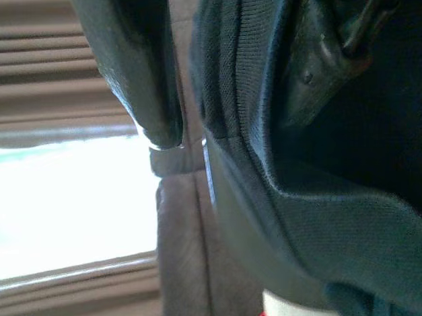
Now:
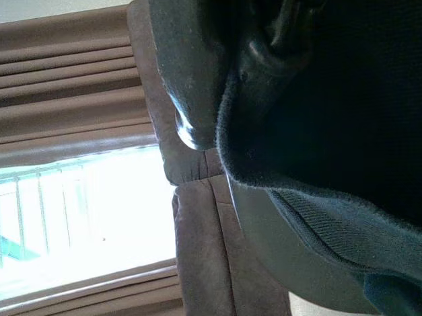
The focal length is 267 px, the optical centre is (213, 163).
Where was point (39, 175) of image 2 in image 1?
[18, 159]
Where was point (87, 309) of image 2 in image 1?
[63, 297]
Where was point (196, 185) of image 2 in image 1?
[181, 179]
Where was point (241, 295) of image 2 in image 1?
[218, 289]
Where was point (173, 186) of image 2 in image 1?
[158, 178]
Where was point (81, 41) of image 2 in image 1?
[71, 24]
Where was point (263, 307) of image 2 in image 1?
[239, 302]
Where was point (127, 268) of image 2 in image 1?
[106, 258]
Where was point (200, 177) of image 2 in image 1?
[185, 171]
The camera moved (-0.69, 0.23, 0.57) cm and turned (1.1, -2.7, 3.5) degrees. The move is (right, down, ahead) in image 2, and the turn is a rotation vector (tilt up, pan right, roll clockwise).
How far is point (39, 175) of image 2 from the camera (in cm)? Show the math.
In image 1: (18, 159)
Lens distortion: small
Corrected for the turn = (18, 159) rotated by (-1.1, 2.7, -3.5) degrees = (37, 175)
Disparity in x = 37 - 39 = -2 px, too small to triangulate
Estimated depth ~ 118.1 cm
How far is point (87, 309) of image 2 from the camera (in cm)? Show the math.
In image 1: (63, 297)
Lens distortion: small
Corrected for the turn = (63, 297) rotated by (-1.1, 2.7, -3.5) degrees = (86, 309)
Disparity in x = 86 - 87 = -1 px, too small to triangulate
Estimated depth ~ 107.5 cm
